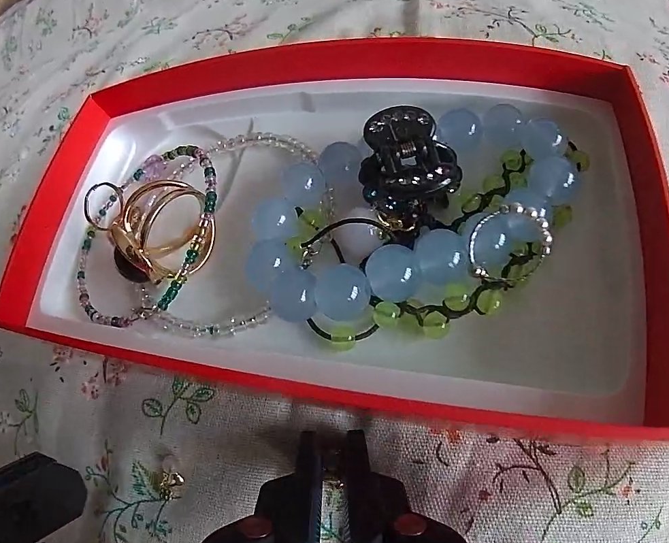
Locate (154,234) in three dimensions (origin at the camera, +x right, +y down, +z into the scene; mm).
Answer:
(-56, -13, 122)

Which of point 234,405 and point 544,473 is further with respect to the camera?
point 234,405

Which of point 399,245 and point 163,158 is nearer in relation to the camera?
point 399,245

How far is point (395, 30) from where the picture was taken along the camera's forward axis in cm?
18.6

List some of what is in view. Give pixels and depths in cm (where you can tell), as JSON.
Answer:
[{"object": "blue bead bracelet", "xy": [346, 286]}, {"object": "red box", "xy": [482, 409]}, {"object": "dark hair clip", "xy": [408, 157], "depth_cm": 8.9}]

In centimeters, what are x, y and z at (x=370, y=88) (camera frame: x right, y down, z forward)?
(1.0, -5.3, 11.2)

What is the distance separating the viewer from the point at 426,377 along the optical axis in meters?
0.078

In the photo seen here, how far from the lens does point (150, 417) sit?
13.3cm

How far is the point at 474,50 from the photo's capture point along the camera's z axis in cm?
9.5

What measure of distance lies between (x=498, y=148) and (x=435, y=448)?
8.2 cm

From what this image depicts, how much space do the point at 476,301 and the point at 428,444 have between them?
0.167 ft

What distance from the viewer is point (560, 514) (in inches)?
3.46

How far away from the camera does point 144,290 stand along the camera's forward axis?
0.111m

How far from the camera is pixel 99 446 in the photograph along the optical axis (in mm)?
132

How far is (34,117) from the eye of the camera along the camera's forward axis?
0.780 feet

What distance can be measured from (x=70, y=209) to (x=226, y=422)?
0.308ft

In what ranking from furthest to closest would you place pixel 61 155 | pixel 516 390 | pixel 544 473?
pixel 61 155 → pixel 544 473 → pixel 516 390

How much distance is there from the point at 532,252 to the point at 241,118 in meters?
0.097
